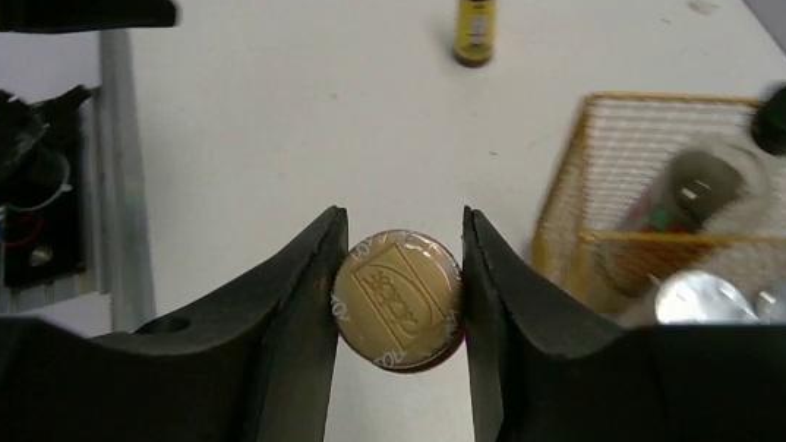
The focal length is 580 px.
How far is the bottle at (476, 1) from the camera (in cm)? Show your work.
Real span ≈ 3.4 cm
Edges: (460, 0), (495, 3)
Span in the image = sqrt((495 - 460)^2 + (3 - 0)^2) = 35 px
Distance from the camera = focal length * real span / span in the image = 580 * 3.4 / 35 = 56.3 cm
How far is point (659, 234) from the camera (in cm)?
33.2
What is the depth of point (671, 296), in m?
0.33
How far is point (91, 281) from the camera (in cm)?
52.9
